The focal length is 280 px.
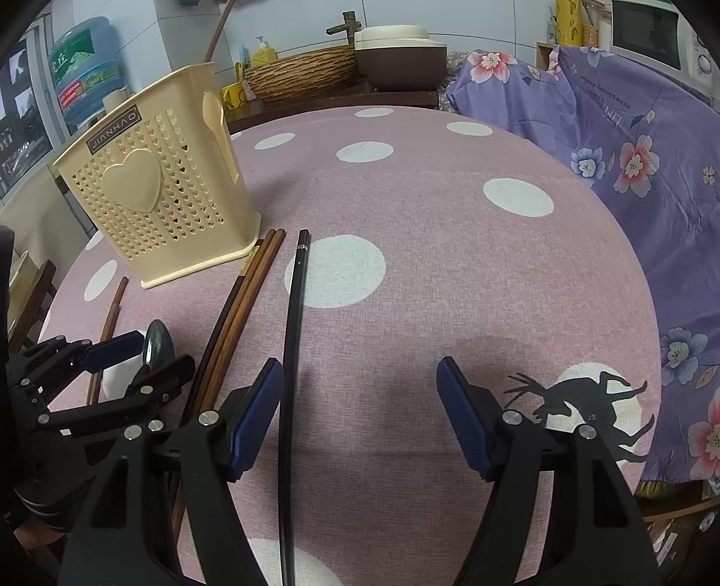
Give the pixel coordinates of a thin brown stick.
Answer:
[219,26]

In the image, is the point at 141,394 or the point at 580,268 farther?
the point at 580,268

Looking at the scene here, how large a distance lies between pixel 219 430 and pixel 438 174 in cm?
27.9

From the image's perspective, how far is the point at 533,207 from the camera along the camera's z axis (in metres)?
0.21

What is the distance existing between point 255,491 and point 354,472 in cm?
5.1

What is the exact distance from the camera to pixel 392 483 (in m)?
0.10

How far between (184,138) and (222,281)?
0.11 meters

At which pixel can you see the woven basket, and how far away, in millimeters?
(304, 77), 597 millimeters

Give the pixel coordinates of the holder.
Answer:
(157, 190)

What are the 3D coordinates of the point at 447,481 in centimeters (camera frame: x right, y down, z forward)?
(3.9, 8.4, 10.1)

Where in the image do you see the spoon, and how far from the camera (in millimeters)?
(157, 343), 143 millimeters

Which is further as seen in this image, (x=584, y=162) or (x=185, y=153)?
(x=584, y=162)

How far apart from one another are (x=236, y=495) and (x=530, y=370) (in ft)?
0.54

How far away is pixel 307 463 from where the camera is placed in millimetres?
115

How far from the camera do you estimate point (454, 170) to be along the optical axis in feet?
0.87

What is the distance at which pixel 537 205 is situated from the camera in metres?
0.21

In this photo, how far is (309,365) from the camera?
0.15 metres

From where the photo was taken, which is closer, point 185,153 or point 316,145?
point 185,153

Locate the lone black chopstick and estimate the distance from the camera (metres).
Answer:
(292,359), 0.151 metres

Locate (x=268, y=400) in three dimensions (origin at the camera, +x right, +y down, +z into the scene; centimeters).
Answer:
(-3.5, 4.2, 10.0)

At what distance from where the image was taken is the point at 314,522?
9.5cm

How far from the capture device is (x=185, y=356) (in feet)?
0.47
